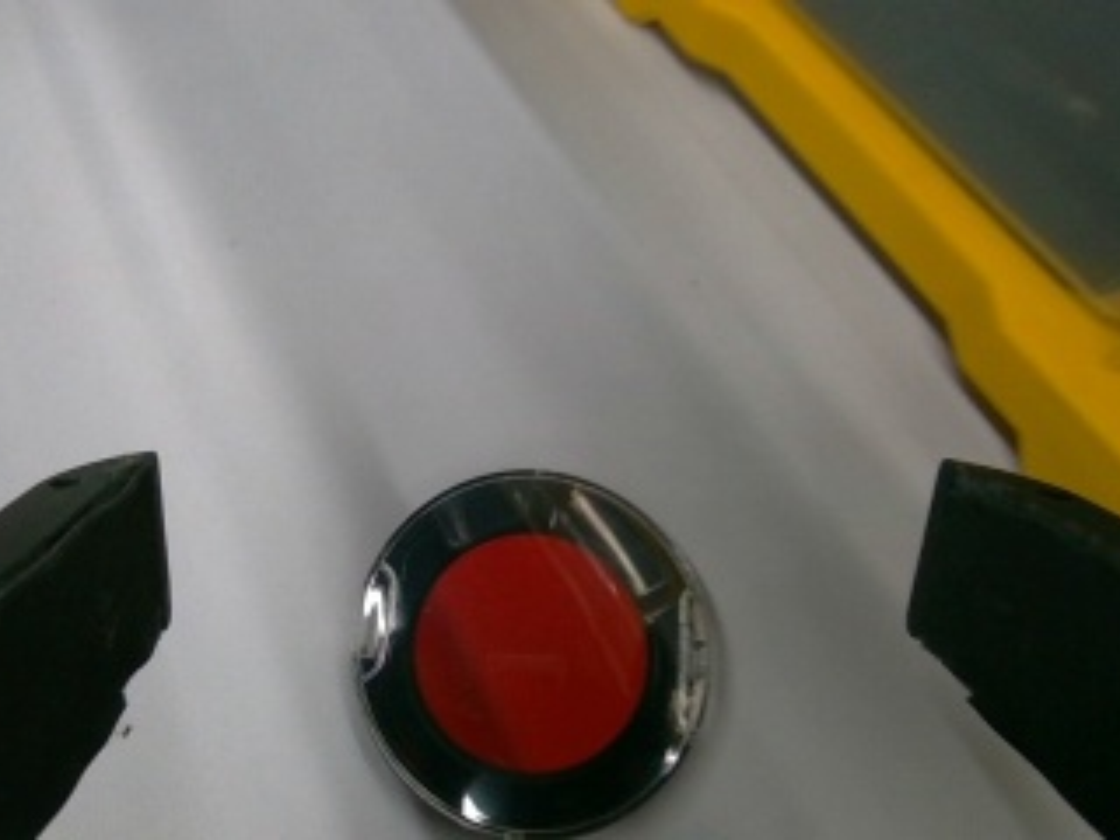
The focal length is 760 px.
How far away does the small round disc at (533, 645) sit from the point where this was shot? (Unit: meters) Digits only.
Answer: 0.134
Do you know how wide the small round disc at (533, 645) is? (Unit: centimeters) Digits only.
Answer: 6.2
